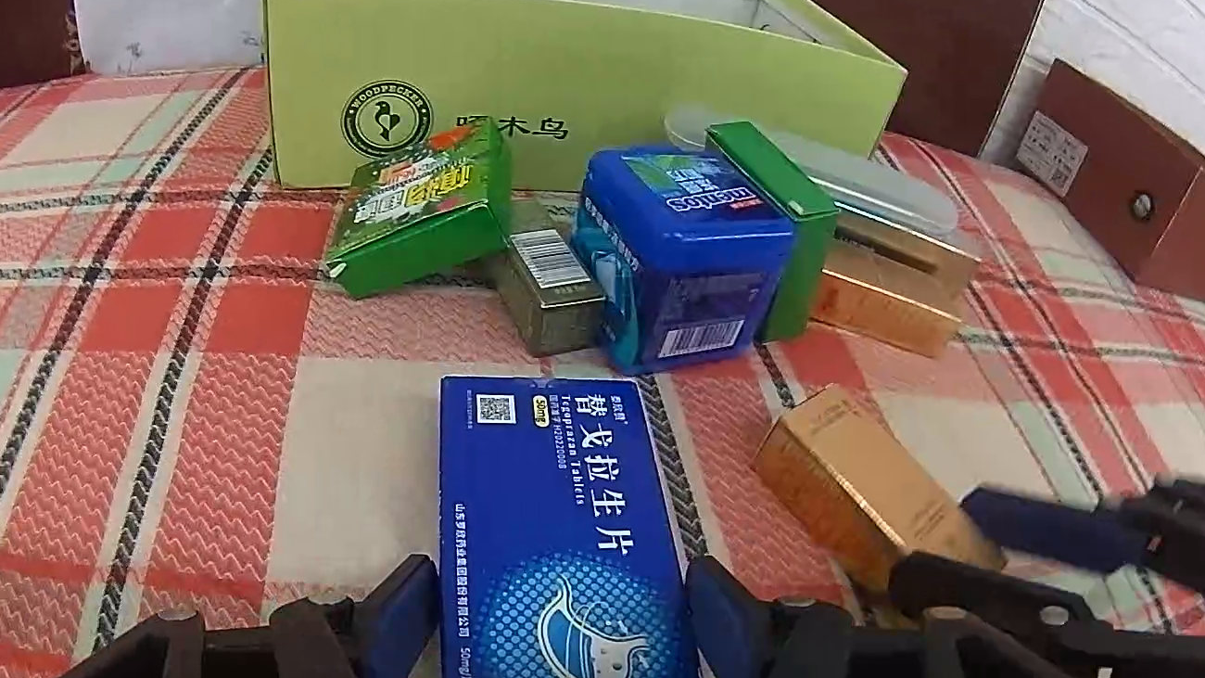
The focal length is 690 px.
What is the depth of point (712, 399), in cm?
22.5
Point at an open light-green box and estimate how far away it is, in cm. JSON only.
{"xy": [572, 63], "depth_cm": 24.9}
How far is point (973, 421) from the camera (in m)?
0.247
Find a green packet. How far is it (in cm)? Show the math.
Position in the image: (424, 211)
Edges: (327, 247), (509, 176)
Size in pixels = √((509 - 327)² + (247 - 176)²) = 195 px
Actual size ≈ 6.6 cm
Depth = focal length × actual size / size in pixels = 690 × 6.6 / 195 = 23.4 cm
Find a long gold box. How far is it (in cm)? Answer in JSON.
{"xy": [896, 295], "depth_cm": 25.6}
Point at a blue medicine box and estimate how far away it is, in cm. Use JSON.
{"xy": [563, 518], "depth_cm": 15.1}
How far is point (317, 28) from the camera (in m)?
0.213
